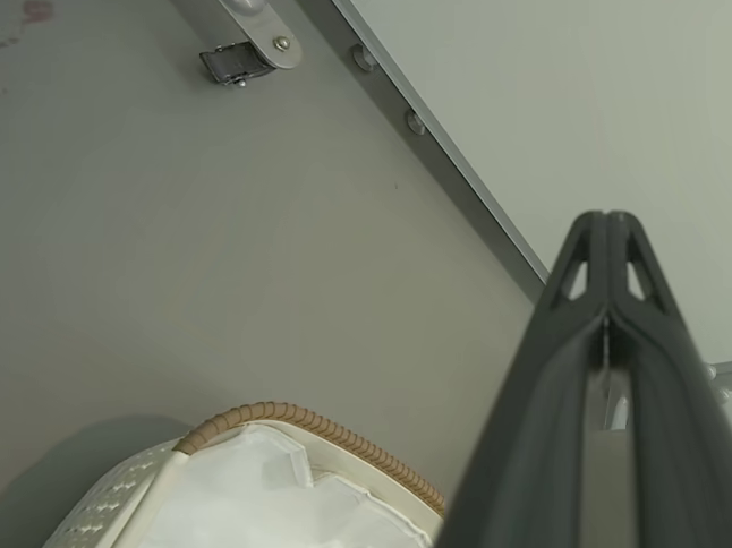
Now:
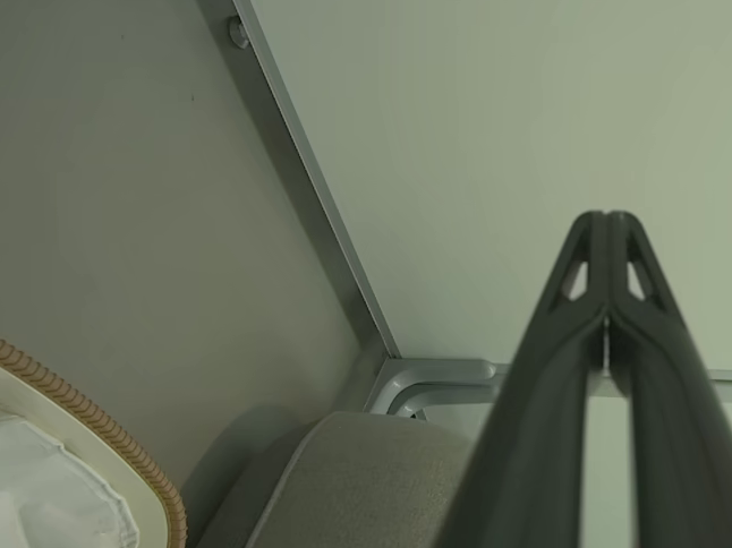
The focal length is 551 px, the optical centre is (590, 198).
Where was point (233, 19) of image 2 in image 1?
[409, 112]
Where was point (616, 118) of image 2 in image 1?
out of view
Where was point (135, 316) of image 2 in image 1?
[397, 378]
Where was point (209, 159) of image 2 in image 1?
[418, 233]
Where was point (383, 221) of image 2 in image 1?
hidden
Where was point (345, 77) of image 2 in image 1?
[506, 129]
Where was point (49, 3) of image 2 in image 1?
[272, 141]
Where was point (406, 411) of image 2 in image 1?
hidden
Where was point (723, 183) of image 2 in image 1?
out of view
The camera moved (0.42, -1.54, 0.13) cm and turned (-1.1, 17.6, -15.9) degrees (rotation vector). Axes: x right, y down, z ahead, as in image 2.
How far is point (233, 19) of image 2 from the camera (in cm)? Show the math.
Match in image 1: (409, 112)
Lens distortion: too large to triangulate
Depth by eye ≈ 64.3 cm
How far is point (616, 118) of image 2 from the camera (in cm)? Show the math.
Match in image 1: out of view, so can't triangulate
Depth by eye ≈ 61.9 cm
